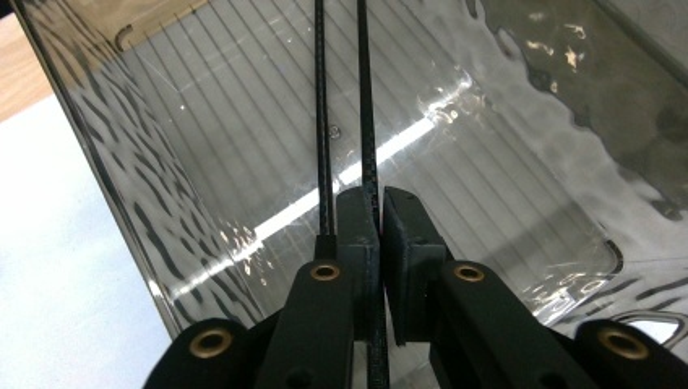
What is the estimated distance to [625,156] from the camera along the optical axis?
0.126 metres

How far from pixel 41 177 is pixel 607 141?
26.8 centimetres

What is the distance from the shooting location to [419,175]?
0.562ft

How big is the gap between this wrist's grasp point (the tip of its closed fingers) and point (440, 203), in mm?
65

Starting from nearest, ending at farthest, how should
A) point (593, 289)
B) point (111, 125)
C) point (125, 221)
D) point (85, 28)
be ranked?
point (125, 221), point (111, 125), point (593, 289), point (85, 28)

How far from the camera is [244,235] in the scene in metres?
0.171

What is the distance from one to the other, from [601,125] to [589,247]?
0.061m

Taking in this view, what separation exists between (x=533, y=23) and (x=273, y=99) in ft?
0.404

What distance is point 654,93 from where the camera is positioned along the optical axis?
0.105 meters

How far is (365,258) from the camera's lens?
3.05 inches

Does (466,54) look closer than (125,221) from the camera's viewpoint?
No

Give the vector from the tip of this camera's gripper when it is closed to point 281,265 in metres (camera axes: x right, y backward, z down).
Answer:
(-0.040, -0.054, 0.027)

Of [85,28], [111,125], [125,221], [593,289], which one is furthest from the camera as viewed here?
[85,28]

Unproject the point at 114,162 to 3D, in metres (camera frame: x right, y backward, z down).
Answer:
(-0.074, -0.113, -0.010)

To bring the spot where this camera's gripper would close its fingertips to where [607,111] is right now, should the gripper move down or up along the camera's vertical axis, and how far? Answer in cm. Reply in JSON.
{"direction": "up", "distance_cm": 3.6}

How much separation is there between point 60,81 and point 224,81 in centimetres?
8.7

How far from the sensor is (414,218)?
8.7cm

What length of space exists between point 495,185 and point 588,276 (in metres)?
0.056

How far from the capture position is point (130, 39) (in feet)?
0.668

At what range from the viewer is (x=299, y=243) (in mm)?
169

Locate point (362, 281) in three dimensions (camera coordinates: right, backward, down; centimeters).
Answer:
(0.5, -7.8, 1.9)

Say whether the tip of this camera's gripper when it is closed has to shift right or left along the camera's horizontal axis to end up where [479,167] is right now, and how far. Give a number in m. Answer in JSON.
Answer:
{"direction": "right", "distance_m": 0.056}

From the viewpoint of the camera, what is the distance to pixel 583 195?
161 millimetres

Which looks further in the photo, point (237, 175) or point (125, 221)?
point (237, 175)

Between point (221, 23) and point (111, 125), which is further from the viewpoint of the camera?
point (221, 23)

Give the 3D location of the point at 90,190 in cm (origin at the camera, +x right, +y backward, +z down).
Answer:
(-13.3, -18.4, -0.2)

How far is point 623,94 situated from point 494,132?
0.062m
